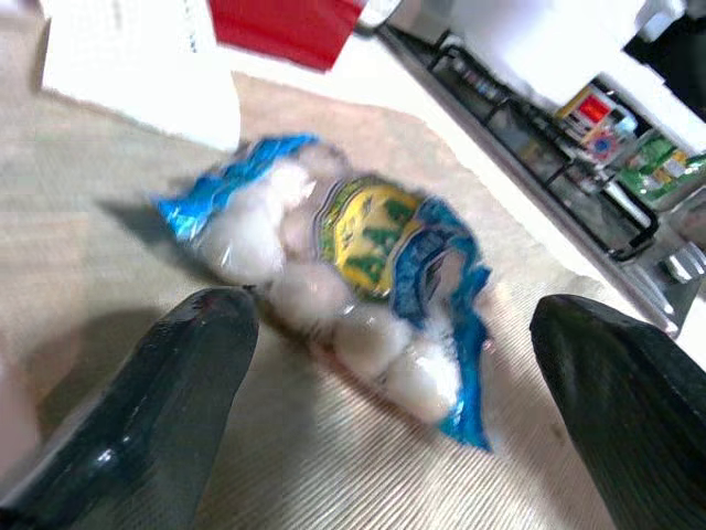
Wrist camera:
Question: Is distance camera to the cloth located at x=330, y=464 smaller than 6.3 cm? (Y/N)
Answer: N.

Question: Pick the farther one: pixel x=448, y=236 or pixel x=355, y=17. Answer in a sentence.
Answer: In this photo, of pixel x=448, y=236 and pixel x=355, y=17, the more distant one is pixel x=355, y=17.

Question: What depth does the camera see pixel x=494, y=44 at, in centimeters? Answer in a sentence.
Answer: The z-distance from the camera to pixel x=494, y=44 is 50.2 cm.

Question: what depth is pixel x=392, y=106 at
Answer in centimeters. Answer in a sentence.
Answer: The distance between the lens and pixel x=392, y=106 is 37.2 cm.

